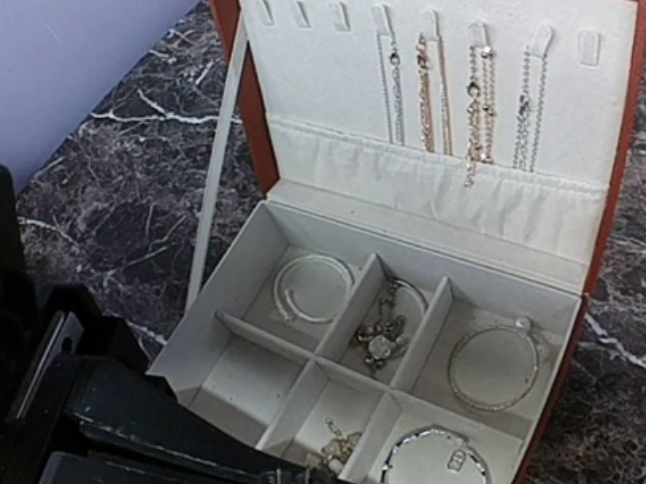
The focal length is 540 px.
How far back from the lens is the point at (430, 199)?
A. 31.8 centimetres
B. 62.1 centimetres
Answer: A
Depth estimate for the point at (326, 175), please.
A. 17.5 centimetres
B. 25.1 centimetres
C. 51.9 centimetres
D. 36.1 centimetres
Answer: D
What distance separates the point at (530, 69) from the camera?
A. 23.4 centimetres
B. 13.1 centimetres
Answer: A
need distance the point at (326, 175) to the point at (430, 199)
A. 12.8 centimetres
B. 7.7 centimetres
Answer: B
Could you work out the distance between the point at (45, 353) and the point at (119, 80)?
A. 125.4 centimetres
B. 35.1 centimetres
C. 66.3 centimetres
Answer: C
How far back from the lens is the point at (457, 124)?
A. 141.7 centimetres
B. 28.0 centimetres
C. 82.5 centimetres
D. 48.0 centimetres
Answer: B
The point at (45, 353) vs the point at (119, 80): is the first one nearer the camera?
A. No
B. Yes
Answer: B
